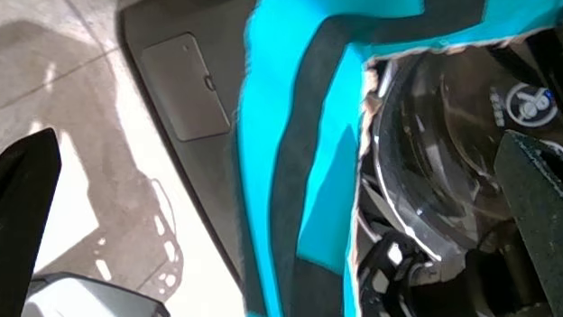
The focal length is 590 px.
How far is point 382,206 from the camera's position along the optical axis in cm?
77.2

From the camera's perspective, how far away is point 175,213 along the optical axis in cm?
106.3

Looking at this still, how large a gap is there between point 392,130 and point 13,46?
0.537m

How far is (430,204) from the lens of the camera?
2.610 ft

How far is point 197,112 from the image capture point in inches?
36.55

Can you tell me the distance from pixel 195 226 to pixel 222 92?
32.7 cm

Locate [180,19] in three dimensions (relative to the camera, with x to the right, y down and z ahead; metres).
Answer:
(-0.145, -0.198, 0.833)

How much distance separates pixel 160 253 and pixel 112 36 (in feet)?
1.244

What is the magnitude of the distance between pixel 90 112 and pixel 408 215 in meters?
0.505

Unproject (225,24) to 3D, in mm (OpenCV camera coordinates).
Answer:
(-80, -183, 807)

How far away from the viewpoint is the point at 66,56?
2.914 ft

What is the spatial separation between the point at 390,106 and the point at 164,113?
40.2cm

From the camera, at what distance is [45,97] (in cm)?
84.4

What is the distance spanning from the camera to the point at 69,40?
0.895 meters

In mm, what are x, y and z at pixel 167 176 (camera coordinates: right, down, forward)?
(-209, 32, 1052)

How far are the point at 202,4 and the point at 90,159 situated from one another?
0.301 meters

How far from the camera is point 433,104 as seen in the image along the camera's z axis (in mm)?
755

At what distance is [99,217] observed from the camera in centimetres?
90.6
